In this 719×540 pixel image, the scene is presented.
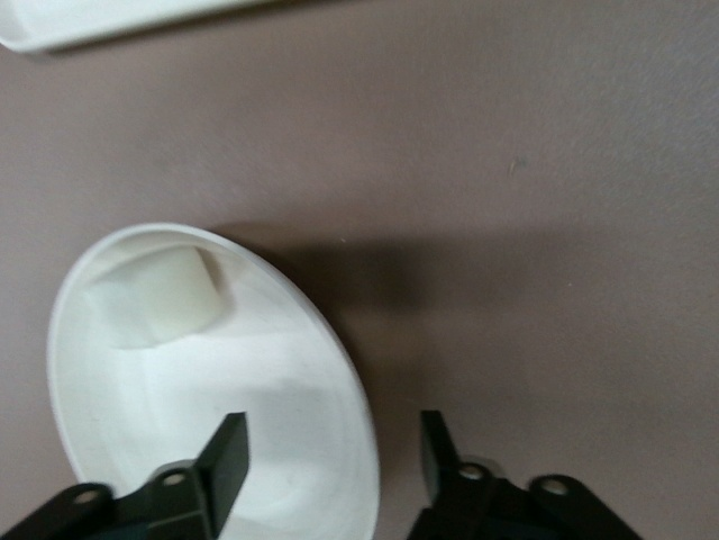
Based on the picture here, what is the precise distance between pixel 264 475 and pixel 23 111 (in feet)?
0.79

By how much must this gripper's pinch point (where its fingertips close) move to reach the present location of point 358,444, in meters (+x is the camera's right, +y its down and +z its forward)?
(0.009, 0.013, 0.020)

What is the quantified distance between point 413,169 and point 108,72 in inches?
6.47

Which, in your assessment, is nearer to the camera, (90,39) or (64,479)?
(90,39)

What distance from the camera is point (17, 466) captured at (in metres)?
0.31

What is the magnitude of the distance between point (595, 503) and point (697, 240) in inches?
3.53

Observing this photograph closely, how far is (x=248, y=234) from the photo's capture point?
20.0cm

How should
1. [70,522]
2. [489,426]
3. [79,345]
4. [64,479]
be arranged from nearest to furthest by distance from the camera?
[70,522]
[489,426]
[79,345]
[64,479]

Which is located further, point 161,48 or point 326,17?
point 161,48

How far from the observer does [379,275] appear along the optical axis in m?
0.18

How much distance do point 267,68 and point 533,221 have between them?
12.4 centimetres

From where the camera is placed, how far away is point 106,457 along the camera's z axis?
235 mm

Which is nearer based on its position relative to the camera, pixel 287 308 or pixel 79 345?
pixel 287 308

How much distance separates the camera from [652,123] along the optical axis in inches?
5.32

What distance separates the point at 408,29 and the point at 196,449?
0.731 feet

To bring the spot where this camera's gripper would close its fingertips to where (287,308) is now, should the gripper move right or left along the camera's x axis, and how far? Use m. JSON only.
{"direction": "left", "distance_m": 0.022}

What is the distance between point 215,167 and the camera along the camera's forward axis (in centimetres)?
20.2

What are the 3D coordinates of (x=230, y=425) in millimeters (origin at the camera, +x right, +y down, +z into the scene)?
(-44, 51, 144)

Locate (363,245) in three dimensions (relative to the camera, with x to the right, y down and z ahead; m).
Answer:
(0.000, -0.011, 0.180)

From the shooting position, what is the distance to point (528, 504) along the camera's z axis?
105 millimetres

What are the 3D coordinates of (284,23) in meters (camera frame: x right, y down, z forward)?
(-0.031, -0.100, 0.174)

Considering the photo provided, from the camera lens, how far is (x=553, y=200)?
0.15m

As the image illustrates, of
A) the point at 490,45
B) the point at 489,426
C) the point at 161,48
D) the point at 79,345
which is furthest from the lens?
the point at 79,345

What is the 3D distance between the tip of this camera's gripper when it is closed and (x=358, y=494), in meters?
0.04

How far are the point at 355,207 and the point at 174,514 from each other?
4.83 inches

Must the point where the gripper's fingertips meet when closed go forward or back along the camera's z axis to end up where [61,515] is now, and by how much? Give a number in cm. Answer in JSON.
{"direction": "back", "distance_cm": 6.7}

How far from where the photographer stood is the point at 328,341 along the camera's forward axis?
0.18 meters
